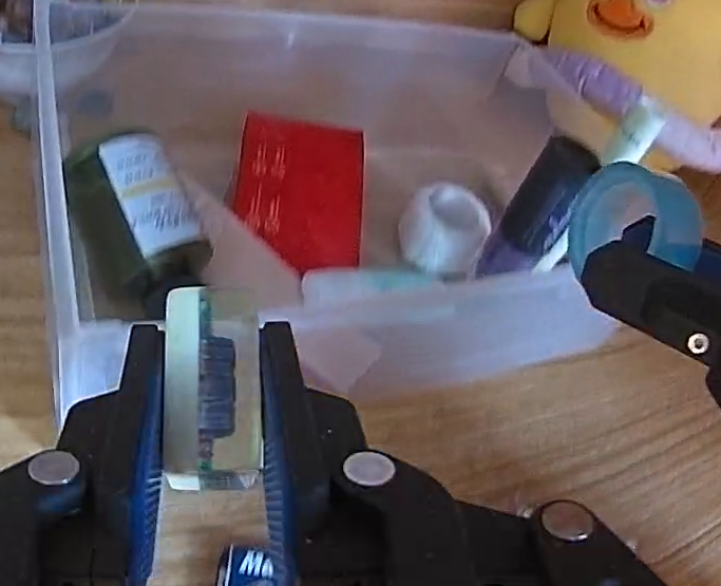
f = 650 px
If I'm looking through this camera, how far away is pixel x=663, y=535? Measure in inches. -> 10.0 inches
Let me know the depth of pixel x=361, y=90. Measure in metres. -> 0.319 metres
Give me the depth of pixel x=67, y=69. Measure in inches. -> 9.7 inches
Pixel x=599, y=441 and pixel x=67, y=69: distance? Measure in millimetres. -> 288 millimetres
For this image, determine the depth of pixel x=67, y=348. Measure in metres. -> 0.135 metres
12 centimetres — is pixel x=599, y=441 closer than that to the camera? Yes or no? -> no
